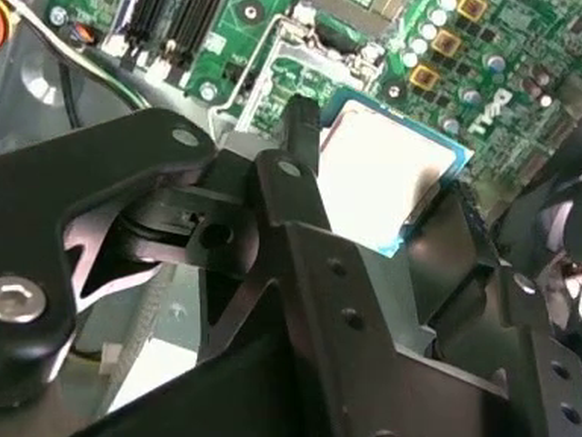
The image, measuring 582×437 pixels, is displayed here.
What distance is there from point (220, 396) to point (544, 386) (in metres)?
0.048

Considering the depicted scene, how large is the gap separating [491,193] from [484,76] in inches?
2.56

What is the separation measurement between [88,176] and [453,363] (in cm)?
7.5

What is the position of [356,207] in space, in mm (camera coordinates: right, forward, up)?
(17, 150, 3)

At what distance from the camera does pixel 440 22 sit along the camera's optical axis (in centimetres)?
25.4

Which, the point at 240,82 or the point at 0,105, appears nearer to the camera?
the point at 240,82

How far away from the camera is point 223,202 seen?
0.107 metres

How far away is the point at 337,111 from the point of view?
138 millimetres

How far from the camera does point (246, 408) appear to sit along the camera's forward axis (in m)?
0.069

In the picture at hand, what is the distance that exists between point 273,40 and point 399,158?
0.143 meters

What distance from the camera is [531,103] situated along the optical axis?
27.8 centimetres

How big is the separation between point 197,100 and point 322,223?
0.212 meters

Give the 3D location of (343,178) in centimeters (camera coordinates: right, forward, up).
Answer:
(1.3, 14.6, 1.0)

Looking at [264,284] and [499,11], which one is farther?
[499,11]

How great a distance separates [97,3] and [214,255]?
19.5 cm

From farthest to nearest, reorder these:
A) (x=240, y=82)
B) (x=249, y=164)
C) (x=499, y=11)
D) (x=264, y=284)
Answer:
(x=240, y=82) > (x=499, y=11) > (x=249, y=164) > (x=264, y=284)

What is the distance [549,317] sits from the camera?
0.360ft

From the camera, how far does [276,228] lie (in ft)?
0.309

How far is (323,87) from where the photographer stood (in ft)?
0.921

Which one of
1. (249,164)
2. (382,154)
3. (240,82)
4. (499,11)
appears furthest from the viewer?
(240,82)

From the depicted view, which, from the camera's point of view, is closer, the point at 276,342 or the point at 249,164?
the point at 276,342

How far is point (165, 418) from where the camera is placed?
0.212ft

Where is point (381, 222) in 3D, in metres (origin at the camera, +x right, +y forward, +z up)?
(0.023, 0.153, -0.001)
